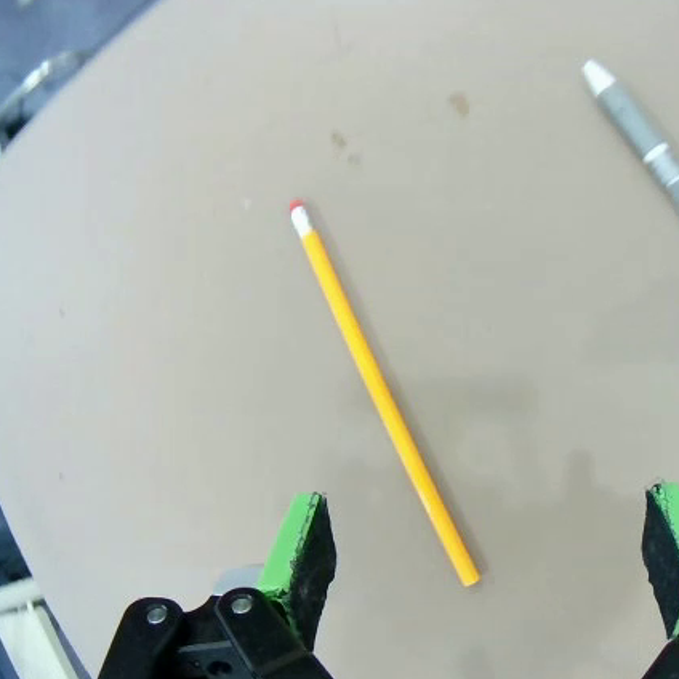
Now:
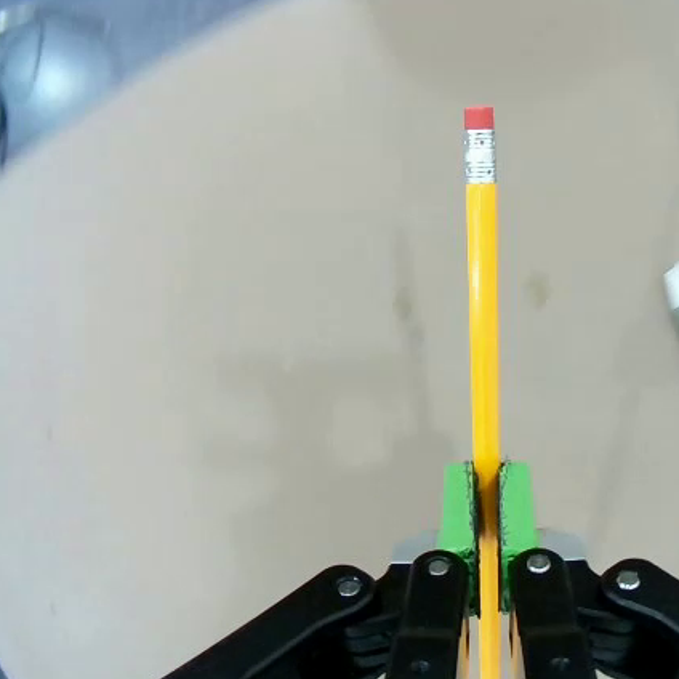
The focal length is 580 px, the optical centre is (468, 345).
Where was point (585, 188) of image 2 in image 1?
[497, 13]
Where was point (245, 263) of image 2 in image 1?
[214, 132]
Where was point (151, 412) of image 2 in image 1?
[142, 272]
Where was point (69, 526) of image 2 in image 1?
[77, 395]
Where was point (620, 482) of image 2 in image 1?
[569, 269]
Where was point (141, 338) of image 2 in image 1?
[134, 213]
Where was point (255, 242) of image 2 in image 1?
[221, 114]
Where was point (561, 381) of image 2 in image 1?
[493, 177]
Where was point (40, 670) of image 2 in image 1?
[53, 553]
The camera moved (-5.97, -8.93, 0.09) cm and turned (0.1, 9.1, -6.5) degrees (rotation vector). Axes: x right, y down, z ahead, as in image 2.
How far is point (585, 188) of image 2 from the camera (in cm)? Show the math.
In image 1: (497, 13)
Lens distortion: too large to triangulate
Depth ≈ 24.8 cm
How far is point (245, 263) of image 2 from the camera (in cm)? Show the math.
In image 1: (214, 132)
Lens distortion: too large to triangulate
Depth ≈ 24.1 cm
